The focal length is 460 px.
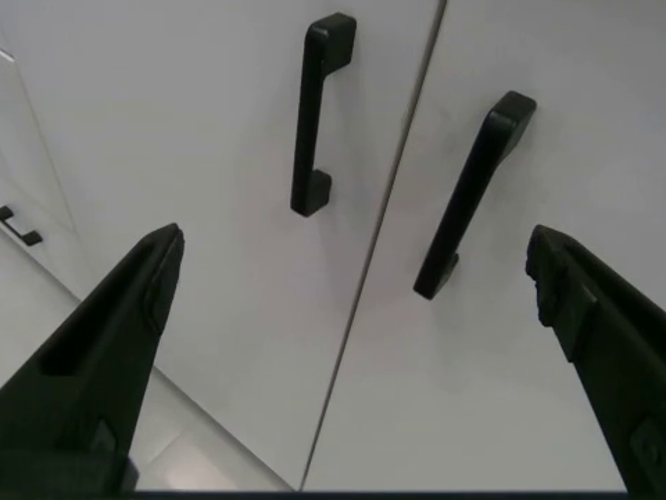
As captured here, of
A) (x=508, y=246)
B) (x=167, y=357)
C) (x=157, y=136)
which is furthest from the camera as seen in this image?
(x=167, y=357)

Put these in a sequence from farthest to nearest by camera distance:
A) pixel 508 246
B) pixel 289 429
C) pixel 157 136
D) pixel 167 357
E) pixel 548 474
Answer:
pixel 167 357 > pixel 289 429 > pixel 157 136 > pixel 548 474 > pixel 508 246

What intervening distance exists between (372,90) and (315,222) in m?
0.09

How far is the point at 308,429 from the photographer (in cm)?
40.9

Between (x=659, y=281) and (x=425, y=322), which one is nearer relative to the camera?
(x=659, y=281)

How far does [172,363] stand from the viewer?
1.913 ft

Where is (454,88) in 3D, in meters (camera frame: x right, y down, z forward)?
(0.043, -0.058, 0.163)

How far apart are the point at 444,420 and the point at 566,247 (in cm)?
19.2

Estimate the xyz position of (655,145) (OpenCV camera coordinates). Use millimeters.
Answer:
(95, -31, 134)

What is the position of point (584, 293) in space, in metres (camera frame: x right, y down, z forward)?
(0.052, 0.009, 0.094)

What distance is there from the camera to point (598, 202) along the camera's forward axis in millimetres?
153

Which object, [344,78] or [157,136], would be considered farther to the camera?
[157,136]

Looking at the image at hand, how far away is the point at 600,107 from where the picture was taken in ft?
0.45

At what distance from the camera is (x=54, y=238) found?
63.1cm

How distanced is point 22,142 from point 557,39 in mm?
554

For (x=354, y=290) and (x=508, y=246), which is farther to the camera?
(x=354, y=290)

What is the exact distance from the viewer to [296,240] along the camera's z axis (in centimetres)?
27.1

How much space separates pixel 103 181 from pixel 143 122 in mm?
128

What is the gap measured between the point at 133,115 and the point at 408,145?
0.714 ft

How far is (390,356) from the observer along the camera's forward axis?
27.1cm

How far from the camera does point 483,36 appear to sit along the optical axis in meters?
0.15

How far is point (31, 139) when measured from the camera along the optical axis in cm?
47.6
